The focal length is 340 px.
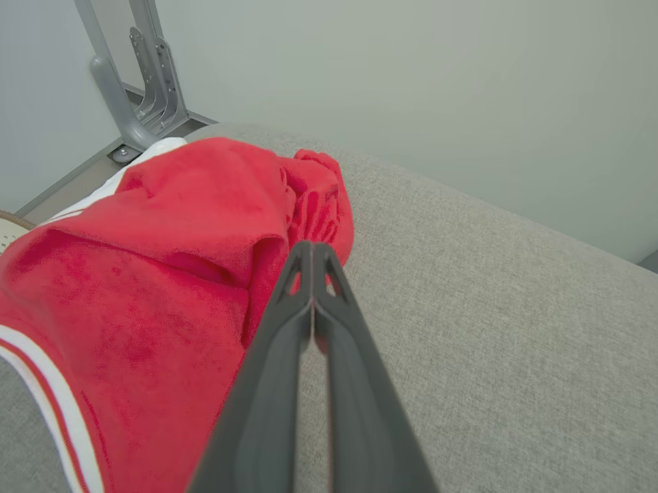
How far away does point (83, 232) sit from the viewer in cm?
12.7

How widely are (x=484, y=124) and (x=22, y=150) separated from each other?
0.718 m

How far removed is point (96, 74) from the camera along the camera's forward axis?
540 mm

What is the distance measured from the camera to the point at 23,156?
493 millimetres

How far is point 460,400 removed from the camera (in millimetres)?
176

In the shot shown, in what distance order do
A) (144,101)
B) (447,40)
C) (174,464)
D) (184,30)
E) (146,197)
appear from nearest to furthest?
(174,464) < (146,197) < (447,40) < (184,30) < (144,101)

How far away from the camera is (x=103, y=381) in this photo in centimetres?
13.3

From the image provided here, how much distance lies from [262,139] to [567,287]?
0.267 m

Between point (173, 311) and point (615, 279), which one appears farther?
point (615, 279)

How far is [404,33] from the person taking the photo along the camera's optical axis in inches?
17.52

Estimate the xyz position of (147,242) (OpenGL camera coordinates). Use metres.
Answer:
(-0.071, 0.002, -0.126)

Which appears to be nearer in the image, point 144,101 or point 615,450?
point 615,450

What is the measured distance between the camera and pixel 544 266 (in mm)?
239

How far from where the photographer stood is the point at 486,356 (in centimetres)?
19.1

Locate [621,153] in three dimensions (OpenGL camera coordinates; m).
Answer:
(0.377, 0.121, -0.447)

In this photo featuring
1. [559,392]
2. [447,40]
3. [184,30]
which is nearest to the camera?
[559,392]

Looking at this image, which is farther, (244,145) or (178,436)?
(244,145)

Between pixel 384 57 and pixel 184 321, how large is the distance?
48.6 centimetres

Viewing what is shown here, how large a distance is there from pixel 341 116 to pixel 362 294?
1.491ft

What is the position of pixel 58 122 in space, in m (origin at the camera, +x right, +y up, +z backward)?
(-0.461, 0.212, -0.521)

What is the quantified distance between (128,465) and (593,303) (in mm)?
270

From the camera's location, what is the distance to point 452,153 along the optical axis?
0.548m

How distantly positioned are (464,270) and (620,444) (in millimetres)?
113
